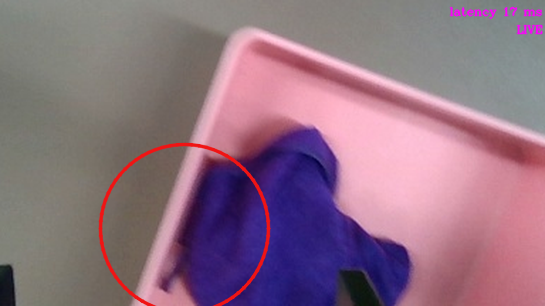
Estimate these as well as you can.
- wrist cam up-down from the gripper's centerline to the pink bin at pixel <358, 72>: 5 centimeters up.
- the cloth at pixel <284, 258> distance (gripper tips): 25 centimeters.
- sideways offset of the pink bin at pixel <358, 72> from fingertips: 9 centimeters to the right.
